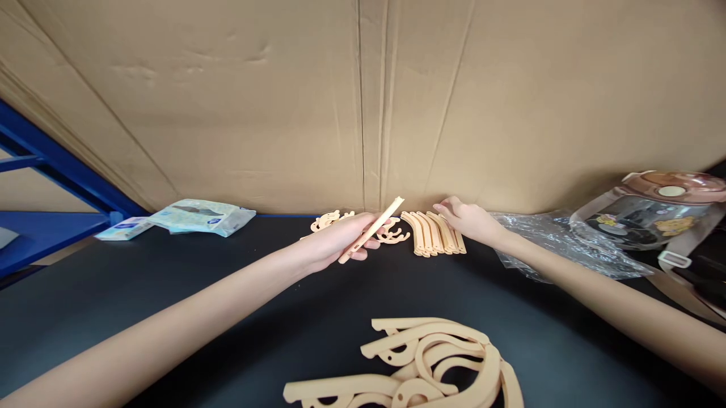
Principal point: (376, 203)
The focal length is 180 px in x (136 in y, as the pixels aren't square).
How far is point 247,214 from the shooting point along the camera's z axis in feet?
1.230

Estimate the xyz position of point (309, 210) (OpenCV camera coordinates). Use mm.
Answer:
(-153, 20, 413)

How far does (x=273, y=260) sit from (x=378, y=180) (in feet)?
0.797

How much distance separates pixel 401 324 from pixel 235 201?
0.425 m

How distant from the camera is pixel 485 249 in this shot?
1.066ft

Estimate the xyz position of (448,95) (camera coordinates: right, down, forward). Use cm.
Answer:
(9.7, -19.3, 24.2)

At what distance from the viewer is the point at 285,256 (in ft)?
0.535

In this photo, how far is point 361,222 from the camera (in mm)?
205

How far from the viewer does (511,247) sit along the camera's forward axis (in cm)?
25.4

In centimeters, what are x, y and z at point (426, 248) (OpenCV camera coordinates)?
(8.5, 10.1, 30.6)

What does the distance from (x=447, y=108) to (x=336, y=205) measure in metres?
0.307

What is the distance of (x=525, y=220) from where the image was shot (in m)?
0.396

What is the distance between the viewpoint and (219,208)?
1.171 ft

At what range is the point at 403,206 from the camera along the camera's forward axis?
39.4 centimetres

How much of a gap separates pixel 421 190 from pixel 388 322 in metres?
0.278

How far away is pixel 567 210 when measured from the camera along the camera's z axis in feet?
1.273
